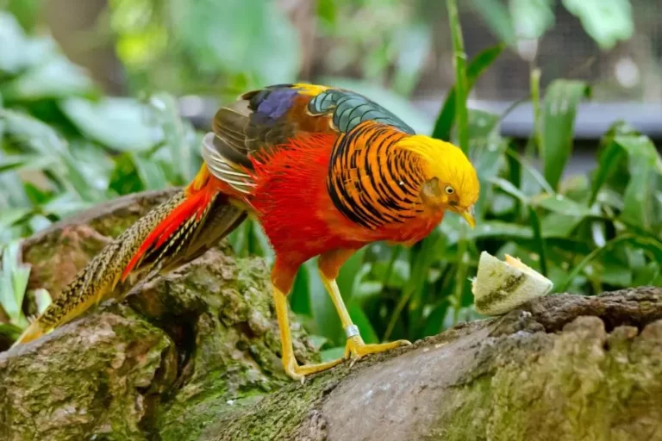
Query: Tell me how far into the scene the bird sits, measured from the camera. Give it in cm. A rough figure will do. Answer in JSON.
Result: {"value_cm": 117}
